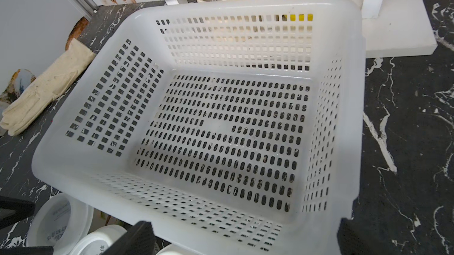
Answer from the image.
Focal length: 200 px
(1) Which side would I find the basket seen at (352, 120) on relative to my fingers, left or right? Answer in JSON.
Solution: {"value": "right"}
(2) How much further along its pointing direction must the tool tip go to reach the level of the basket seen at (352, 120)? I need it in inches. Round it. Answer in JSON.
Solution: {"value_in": 3}
